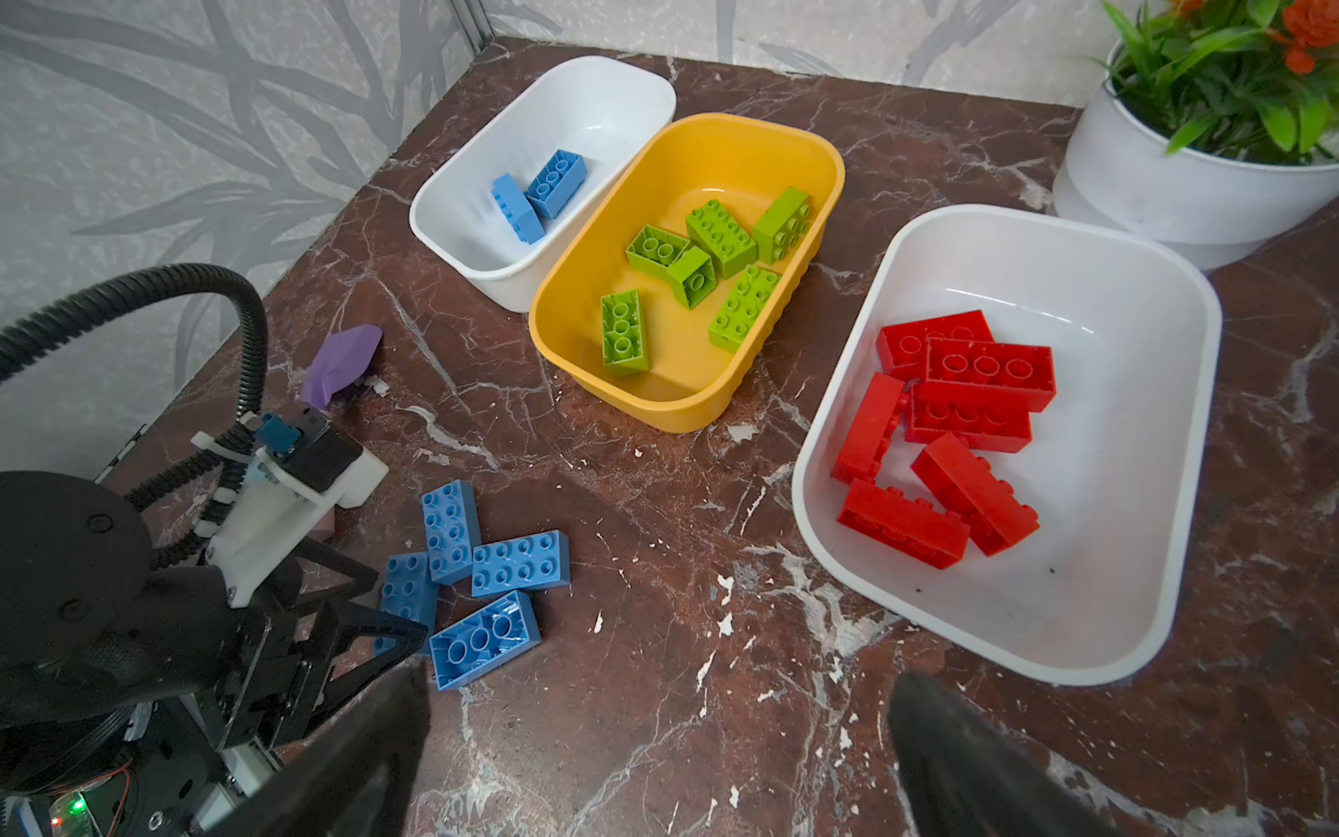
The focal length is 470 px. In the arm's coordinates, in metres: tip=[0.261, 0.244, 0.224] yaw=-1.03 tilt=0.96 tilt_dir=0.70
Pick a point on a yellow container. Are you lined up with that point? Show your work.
Yellow container: pixel (696, 159)
Where the gripper would land, going straight down: (728, 685)
Offset right in the picture ~ 0.005 m, after correcting for the viewing angle (in raw pixels, the point is left of the landing spot)
Offset up in the picture ~ 0.384 m
Picture right, in the arm's axes = (cos(yaw), sin(yaw)) = (cos(-1.03), sin(-1.03)) = (0.515, -0.857)
Picture up, in the arm's axes = (-sin(yaw), cos(yaw)) = (0.857, 0.515)
Move = offset right * picture right + offset up * picture up = 0.005 * (0.515, -0.857) + 0.384 * (0.857, 0.515) = (0.332, 0.193) m
Target = tip + move = (0.261, 0.244) + (0.332, 0.193) = (0.593, 0.437) m
Distance to move = sqrt(0.332**2 + 0.193**2) = 0.384 m
Lined up (within 0.02 m)? 0.384 >= 0.02, so no
